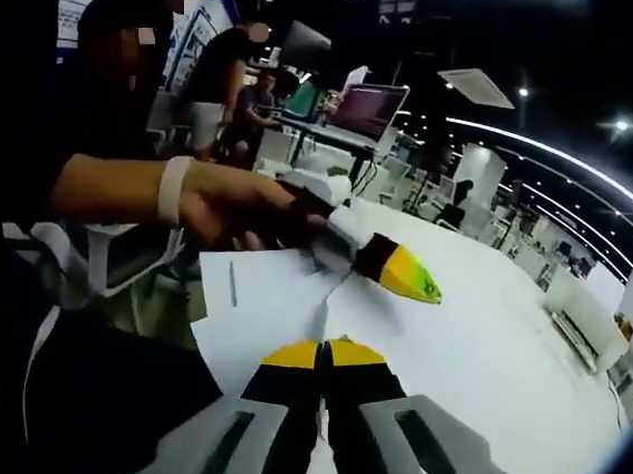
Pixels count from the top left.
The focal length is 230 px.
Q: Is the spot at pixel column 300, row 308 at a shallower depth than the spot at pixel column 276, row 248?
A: yes
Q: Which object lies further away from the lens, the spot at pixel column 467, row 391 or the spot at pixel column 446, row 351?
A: the spot at pixel column 446, row 351
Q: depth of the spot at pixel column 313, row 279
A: 0.178 m
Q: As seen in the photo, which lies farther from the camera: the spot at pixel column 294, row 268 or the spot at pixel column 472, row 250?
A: the spot at pixel column 472, row 250
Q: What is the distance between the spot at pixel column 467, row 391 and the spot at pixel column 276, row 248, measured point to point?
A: 0.230 m
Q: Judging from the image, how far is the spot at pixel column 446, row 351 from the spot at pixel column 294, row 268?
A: 0.184 m
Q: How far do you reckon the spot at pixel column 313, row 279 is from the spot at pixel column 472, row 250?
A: 0.706 m
